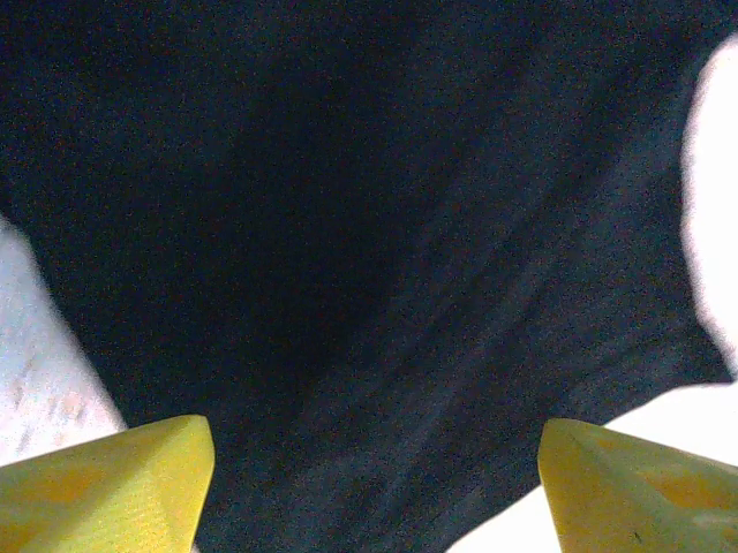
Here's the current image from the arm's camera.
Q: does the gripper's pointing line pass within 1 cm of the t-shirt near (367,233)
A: no
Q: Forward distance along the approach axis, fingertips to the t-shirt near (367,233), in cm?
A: 5.8
